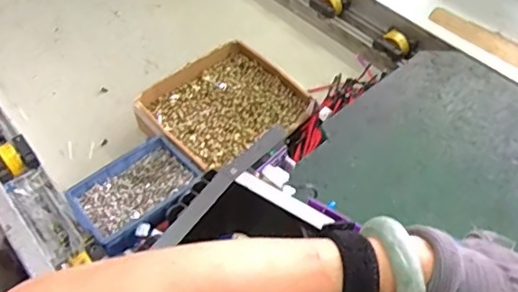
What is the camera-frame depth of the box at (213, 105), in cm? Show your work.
Edge pixels: (147, 134), (272, 64)
Actual span across the view ≈ 21.6 cm
Apparent span = √((272 - 147)² + (134 - 64)²) = 143 px
Focal length ≈ 520 px
Distance = focal length · actual span / apparent span = 520 · 21.6 / 143 = 78.5 cm
